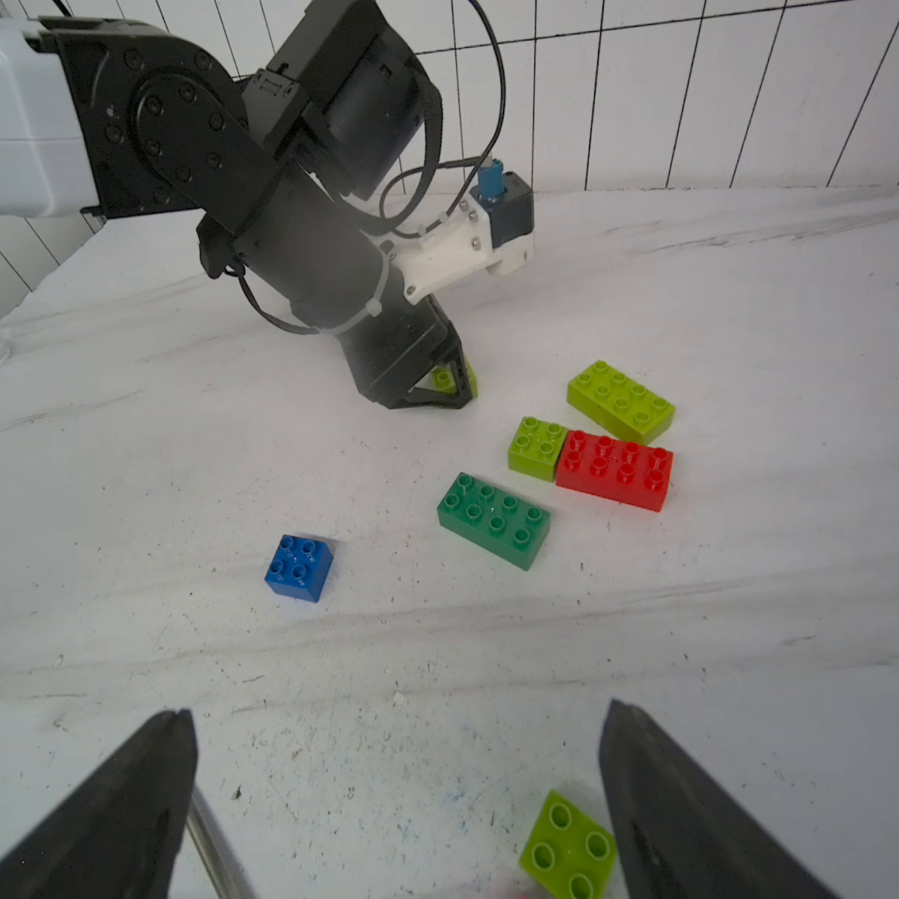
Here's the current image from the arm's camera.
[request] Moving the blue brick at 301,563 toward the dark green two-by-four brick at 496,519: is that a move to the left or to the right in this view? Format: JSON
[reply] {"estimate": "right"}
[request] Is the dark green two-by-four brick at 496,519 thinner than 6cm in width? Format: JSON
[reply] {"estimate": true}
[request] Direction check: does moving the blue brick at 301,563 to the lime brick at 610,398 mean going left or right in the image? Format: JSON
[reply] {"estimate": "right"}
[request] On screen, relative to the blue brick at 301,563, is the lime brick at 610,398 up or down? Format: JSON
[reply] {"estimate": "up"}
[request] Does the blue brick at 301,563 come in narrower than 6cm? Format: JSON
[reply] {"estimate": true}
